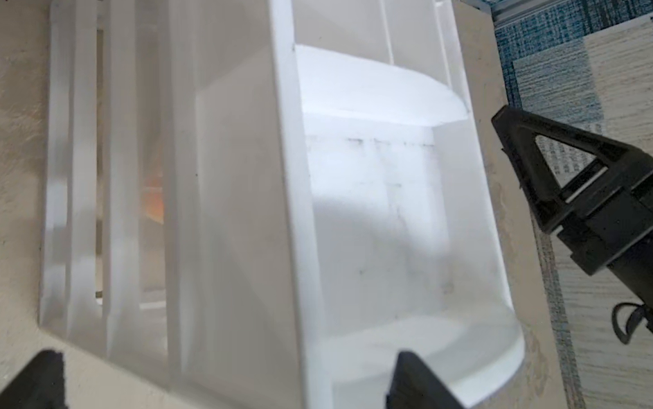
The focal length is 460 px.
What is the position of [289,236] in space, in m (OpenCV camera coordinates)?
(-0.010, 0.007, 0.112)

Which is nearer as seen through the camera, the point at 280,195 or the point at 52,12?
the point at 280,195

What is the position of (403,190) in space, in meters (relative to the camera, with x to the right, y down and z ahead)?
(0.033, -0.007, 0.226)

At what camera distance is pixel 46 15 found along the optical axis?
31.0 centimetres

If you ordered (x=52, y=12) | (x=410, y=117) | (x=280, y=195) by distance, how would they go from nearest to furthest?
(x=280, y=195)
(x=410, y=117)
(x=52, y=12)

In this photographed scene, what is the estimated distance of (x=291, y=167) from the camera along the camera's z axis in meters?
0.113

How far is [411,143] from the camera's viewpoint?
230mm

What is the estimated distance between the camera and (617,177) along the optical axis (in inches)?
12.02

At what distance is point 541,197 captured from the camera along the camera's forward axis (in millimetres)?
331

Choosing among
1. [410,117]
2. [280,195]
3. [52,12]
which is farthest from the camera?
[52,12]

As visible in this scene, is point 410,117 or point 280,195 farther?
point 410,117

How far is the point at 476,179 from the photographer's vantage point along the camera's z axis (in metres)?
0.247

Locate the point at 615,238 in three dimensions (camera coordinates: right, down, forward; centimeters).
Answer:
(15.8, 1.3, 30.8)

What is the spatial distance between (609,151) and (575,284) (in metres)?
0.586

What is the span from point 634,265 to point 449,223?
0.136 metres

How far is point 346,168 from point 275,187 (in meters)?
0.088

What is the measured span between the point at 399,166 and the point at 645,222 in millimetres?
160

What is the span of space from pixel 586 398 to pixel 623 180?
0.638m

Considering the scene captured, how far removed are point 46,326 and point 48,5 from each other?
0.727ft

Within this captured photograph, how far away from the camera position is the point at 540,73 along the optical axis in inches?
33.78

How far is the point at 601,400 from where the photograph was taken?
0.829 m

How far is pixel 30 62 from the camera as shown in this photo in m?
0.301
